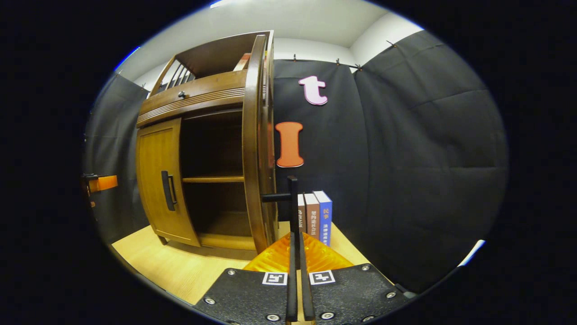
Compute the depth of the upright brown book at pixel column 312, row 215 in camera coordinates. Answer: 16.7 inches
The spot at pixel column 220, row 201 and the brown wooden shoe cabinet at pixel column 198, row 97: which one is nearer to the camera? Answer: The brown wooden shoe cabinet at pixel column 198, row 97
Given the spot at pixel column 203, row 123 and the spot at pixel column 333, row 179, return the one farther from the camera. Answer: The spot at pixel column 333, row 179
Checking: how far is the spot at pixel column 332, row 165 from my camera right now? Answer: 35.2 inches
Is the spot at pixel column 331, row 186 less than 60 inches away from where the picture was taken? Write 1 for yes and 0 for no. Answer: 1
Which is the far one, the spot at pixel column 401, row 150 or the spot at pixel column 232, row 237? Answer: The spot at pixel column 401, row 150
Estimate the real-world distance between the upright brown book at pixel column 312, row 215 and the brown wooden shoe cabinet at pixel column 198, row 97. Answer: 22.4 inches
